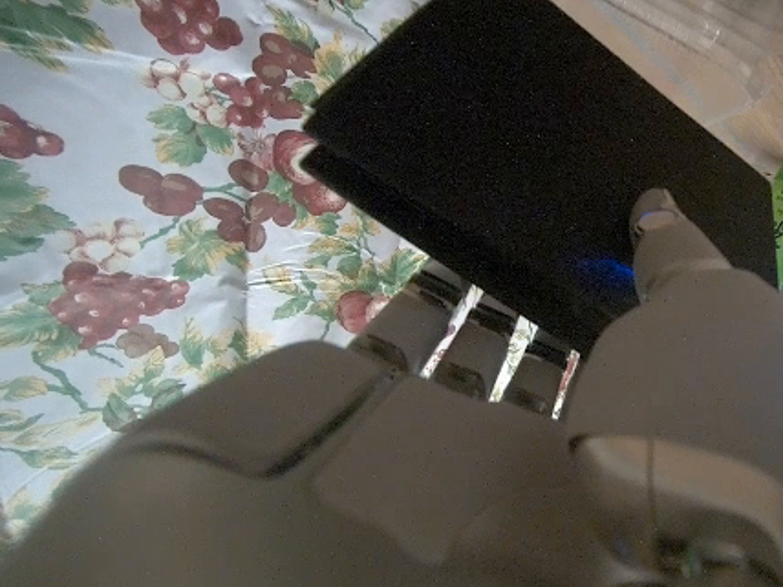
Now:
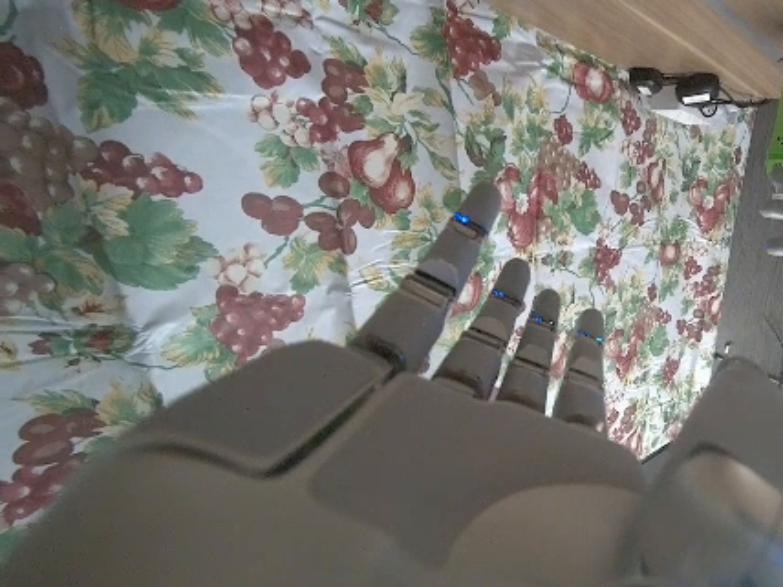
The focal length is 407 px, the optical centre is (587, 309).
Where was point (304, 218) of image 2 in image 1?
[203, 202]
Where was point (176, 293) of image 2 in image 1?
[5, 266]
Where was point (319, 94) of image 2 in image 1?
[247, 72]
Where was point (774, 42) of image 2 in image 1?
[764, 163]
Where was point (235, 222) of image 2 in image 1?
[105, 194]
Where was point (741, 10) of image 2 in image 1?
[736, 132]
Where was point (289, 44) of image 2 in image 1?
[217, 9]
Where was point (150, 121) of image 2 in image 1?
out of view
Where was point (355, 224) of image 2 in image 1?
[267, 220]
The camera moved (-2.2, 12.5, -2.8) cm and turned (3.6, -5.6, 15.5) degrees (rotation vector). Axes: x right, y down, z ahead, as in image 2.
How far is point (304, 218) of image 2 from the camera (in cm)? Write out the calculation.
Match in image 1: (203, 202)
Lens distortion: small, but non-square pixels can throw off triangulation
Estimated depth ≈ 47.3 cm
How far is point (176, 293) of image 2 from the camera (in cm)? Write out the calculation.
Match in image 1: (5, 266)
Lens distortion: small
With the camera's turn undone = (5, 266) rotated by (-3.6, 5.6, -15.5) degrees = (120, 429)
Disparity in y = 429 − 293 = 136 px
Pixels from centre = 429 − 309 = 120 px
Depth = (focal length × move down − pixels from centre × move ahead) ÷ disparity = (407 × 12.5 − 120 × (-2.8)) ÷ 136 = (5087.5 − (-336)) ÷ 136 = 5423.5 ÷ 136 = 39.9 cm
